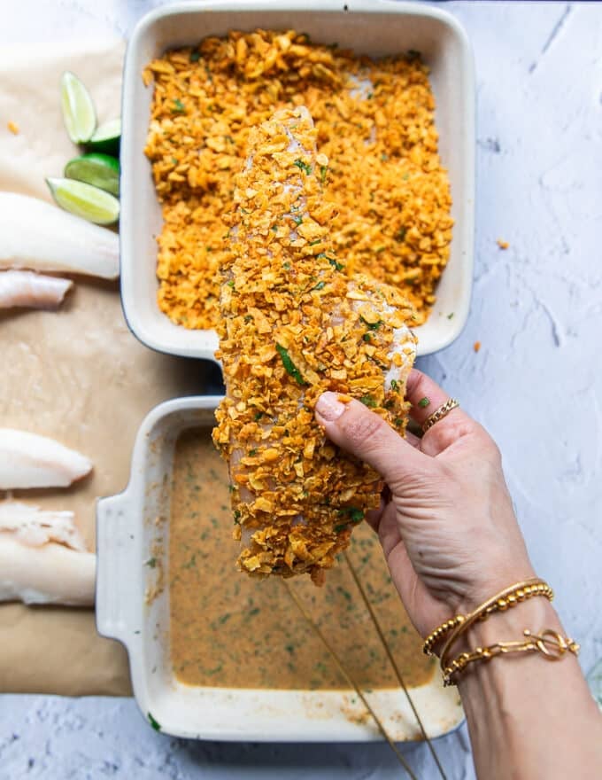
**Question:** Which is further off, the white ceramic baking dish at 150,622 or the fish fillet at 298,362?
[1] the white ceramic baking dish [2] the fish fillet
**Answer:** [1]

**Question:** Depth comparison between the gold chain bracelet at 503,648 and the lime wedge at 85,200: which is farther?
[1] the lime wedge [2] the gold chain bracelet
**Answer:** [1]

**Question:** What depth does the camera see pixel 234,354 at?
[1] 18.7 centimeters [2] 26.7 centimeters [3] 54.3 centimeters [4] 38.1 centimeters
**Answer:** [3]

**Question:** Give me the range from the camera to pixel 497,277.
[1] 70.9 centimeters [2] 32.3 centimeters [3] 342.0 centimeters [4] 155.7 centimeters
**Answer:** [1]

